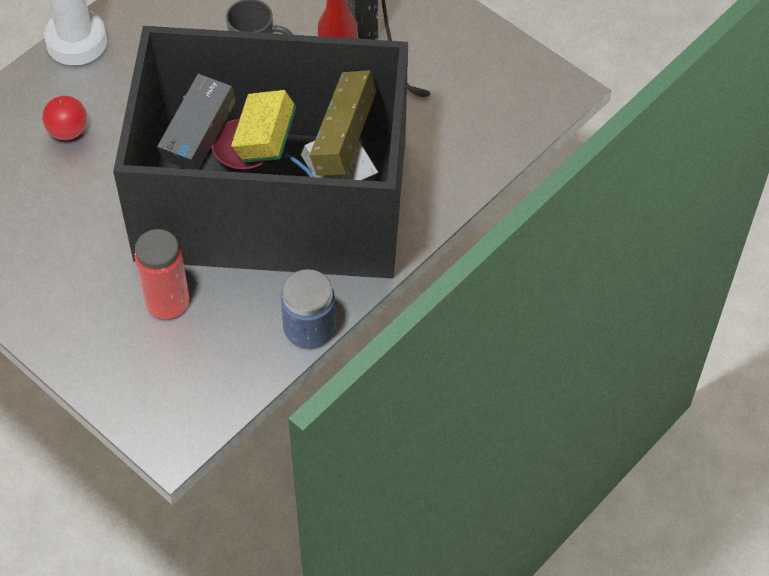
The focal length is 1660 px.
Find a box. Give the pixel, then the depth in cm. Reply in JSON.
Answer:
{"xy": [343, 123], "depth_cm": 229.6}

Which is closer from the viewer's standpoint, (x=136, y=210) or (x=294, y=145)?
(x=136, y=210)

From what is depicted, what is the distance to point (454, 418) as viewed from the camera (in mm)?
1987

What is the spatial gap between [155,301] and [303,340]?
0.214 m

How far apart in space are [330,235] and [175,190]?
0.226 metres

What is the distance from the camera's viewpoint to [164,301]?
2.315 m

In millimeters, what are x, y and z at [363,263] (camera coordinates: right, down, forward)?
(-30, -35, 2371)

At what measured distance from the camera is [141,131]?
2349 mm

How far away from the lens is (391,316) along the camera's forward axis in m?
3.181

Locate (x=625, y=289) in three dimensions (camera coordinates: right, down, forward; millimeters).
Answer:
(326, 3, 2238)

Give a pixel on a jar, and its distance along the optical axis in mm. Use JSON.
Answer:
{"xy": [161, 274], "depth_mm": 2256}

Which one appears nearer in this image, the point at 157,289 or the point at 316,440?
the point at 316,440

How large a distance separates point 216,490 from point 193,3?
877mm

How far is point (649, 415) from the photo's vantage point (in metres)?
2.851

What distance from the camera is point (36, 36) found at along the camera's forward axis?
3556mm

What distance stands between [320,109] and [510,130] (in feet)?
0.978

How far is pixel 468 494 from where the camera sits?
7.367 ft

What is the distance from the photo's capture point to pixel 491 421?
6.950 feet

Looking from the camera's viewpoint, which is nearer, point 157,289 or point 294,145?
point 157,289
